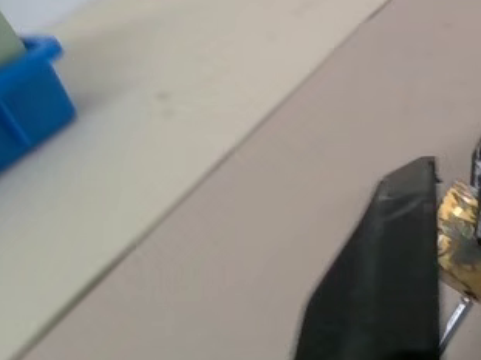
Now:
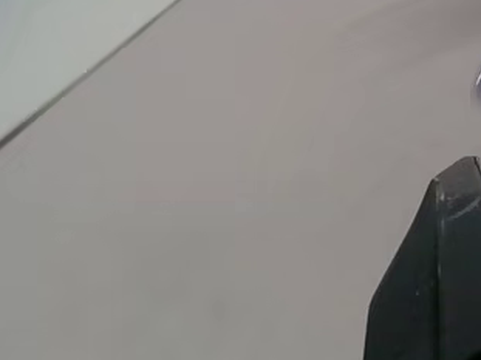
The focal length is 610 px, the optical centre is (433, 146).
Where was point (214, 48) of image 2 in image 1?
[278, 182]
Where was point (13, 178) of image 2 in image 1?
[98, 317]
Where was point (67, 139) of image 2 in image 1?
[146, 277]
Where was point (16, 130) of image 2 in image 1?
[103, 269]
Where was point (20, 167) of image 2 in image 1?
[105, 306]
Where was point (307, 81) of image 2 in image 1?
[362, 211]
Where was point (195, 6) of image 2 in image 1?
[261, 141]
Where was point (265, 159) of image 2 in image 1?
hidden
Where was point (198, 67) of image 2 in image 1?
[264, 201]
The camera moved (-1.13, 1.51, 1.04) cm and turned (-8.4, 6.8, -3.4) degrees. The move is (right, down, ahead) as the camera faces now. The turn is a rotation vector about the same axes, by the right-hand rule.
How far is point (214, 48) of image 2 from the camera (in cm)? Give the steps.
Match in image 1: (278, 182)
Lens distortion: small
Corrected for the turn = (278, 182) rotated by (8.4, -6.8, 3.4) degrees = (198, 80)
Parallax in y = 80 − 48 = 32 px
Pixels from centre = 80 − 146 = -66 px
Depth = (focal length × move down − pixels from centre × move ahead) ÷ parallax = (610 × 1.51 − (-66) × 1.04) ÷ 32 = (921.1 − (-68.64)) ÷ 32 = 989.74 ÷ 32 = 30.9 cm
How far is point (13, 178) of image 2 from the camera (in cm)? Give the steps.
Match in image 1: (98, 317)
Lens distortion: too large to triangulate
Depth by eye ≈ 25.1 cm
